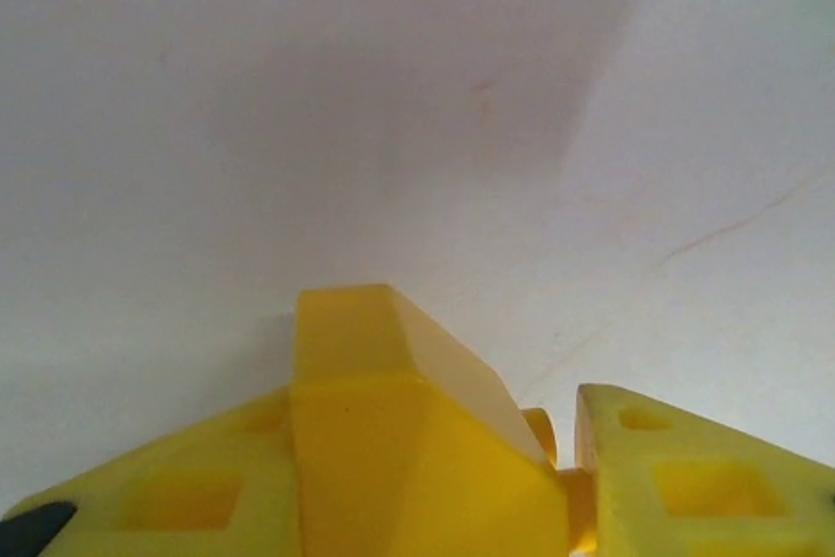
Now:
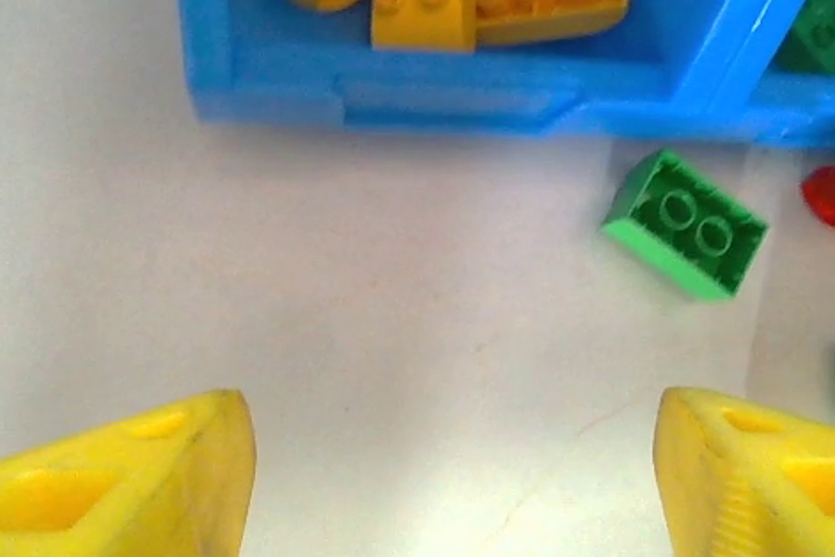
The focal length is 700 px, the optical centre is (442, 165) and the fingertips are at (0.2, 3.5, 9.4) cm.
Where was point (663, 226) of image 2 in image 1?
out of view
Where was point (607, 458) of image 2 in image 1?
[715, 303]
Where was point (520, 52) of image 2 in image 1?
out of view
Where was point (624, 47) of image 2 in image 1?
out of view
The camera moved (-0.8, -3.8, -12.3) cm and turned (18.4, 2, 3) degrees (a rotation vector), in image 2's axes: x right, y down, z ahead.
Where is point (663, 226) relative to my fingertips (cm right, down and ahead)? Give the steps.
In image 1: out of view, so can't triangulate
Depth by eye ~ 24.1 cm
Right of the camera = (x - centre x) * depth / focal length = (663 - 442) * 24.1 / 700 = 7.6 cm
Down from the camera = (y - centre y) * depth / focal length = (226 - 165) * 24.1 / 700 = 2.1 cm
From the fingertips = (right, down, depth) - fingertips = (7.6, 2.1, 24.1) - (0.2, 3.5, 9.4) = (7.4, -1.4, 14.7) cm
Between the fingers? no
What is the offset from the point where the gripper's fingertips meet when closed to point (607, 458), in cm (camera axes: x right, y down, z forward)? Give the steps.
In image 1: (715, 303)
Lens distortion: small
With the camera's turn undone = (715, 303) rotated by (-18.4, -2, -3) degrees = (732, 541)
Shift in x = 732 - 607 = 125 px
Pixels from centre = 732 - 442 = 290 px
Depth = (focal length * move right - pixels from centre * move ahead) / shift = (700 * (-0.8) - 290 * (-12.3)) / 125 = (-560 - (-3567)) / 125 = 3007 / 125 = 24.1 cm
Right of the camera = (x - centre x) * depth / focal length = (607 - 442) * 24.1 / 700 = 5.7 cm
Down from the camera = (y - centre y) * depth / focal length = (458 - 165) * 24.1 / 700 = 10.1 cm
From the fingertips = (right, down, depth) - fingertips = (5.7, 10.1, 24.1) - (0.2, 3.5, 9.4) = (5.5, 6.6, 14.7) cm
Between the fingers? no
